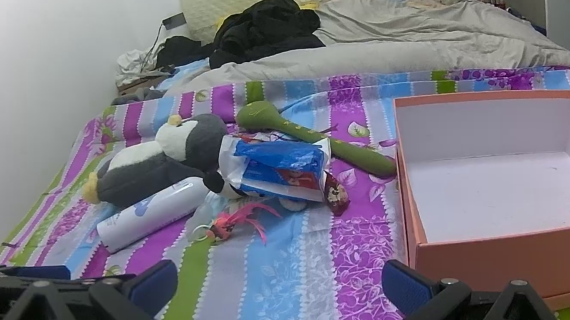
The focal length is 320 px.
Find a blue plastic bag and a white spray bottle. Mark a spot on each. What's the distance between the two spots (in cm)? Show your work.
Blue plastic bag: pixel (279, 168), depth ~ 43.5 cm
White spray bottle: pixel (150, 217), depth ~ 50.6 cm
Offset across the image ~ 23.1 cm
Depth offset = 50.6 - 43.5 = 7.1 cm
Total distance = sqrt(offset across the image**2 + depth offset**2) = sqrt(23.1**2 + 7.1**2) = 24.2 cm
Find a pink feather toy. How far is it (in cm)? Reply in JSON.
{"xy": [236, 222], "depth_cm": 45.5}
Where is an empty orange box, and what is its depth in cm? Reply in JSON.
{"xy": [502, 179], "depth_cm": 40.1}
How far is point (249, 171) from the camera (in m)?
0.43
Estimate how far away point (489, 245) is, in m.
0.20
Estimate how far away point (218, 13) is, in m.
1.84
